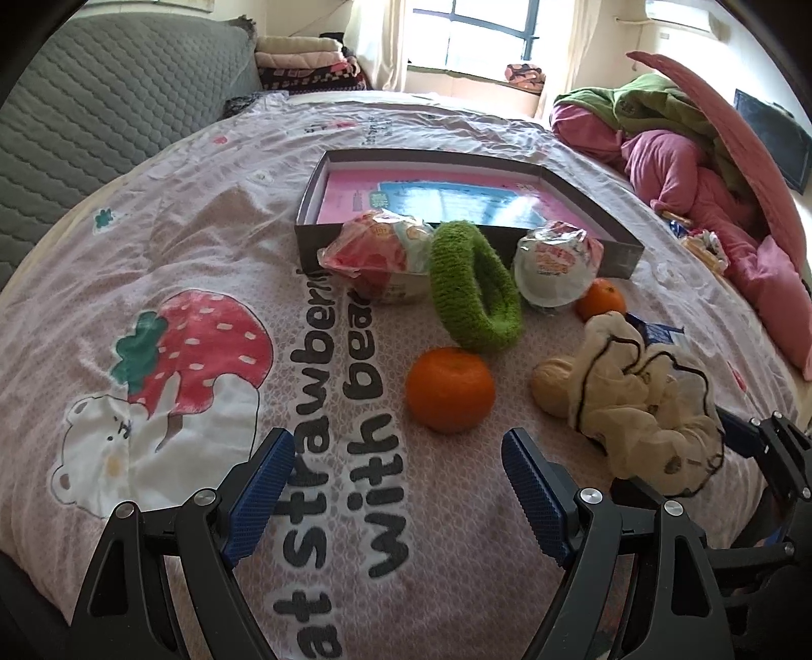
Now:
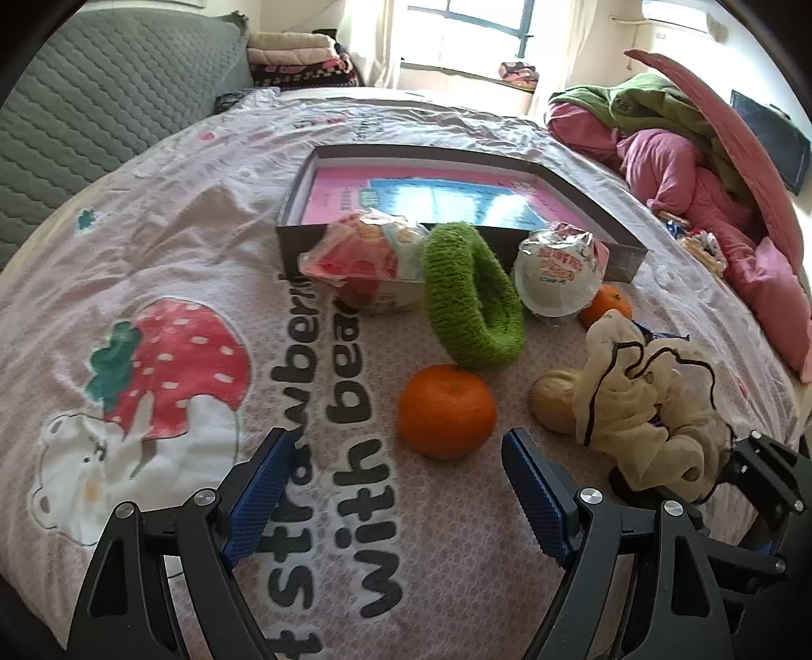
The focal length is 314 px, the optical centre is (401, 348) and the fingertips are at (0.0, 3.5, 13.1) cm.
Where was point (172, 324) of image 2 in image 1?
[198, 313]
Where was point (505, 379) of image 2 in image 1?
[504, 363]
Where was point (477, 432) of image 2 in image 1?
[477, 409]
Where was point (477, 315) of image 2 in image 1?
[477, 301]
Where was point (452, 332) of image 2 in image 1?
[455, 316]
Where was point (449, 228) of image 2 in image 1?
[452, 226]
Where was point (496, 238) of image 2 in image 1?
[497, 236]
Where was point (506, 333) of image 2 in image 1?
[505, 321]
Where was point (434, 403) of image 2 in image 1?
[439, 381]
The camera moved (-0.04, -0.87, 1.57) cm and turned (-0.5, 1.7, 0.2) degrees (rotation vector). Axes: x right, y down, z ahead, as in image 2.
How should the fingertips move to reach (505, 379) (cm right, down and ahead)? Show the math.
Match in image 1: (504, 363)
Lens distortion: small
With the camera's turn undone = (504, 363) rotated by (0.5, -1.7, -0.2) degrees = (494, 360)
Shift in y = 360 - 379 = -19 px
Pixels from centre = 360 - 348 = 12 px
Depth = (focal length * move down - pixels from centre * move ahead) / shift = (314 * (-0.87) - 12 * 1.57) / (-19) = (-273.18 - 18.84) / (-19) = -292.02 / (-19) = 15.4 cm
Right of the camera ≈ 5.3 cm
Down from the camera ≈ 1.6 cm
Offset = (right, down, depth) - fingertips = (5.3, 1.6, 15.4) - (0.0, 3.5, 13.1) = (5.3, -1.9, 2.3) cm
Between the fingers? no
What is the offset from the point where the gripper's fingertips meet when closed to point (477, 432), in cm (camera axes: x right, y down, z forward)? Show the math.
Match in image 1: (477, 409)
Lens distortion: too large to triangulate
Depth by eye ≈ 11.4 cm
Right of the camera ≈ 2.9 cm
Down from the camera ≈ 3.2 cm
Offset = (right, down, depth) - fingertips = (2.9, 3.2, 11.4) - (0.0, 3.5, 13.1) = (2.9, -0.3, -1.7) cm
Between the fingers? maybe
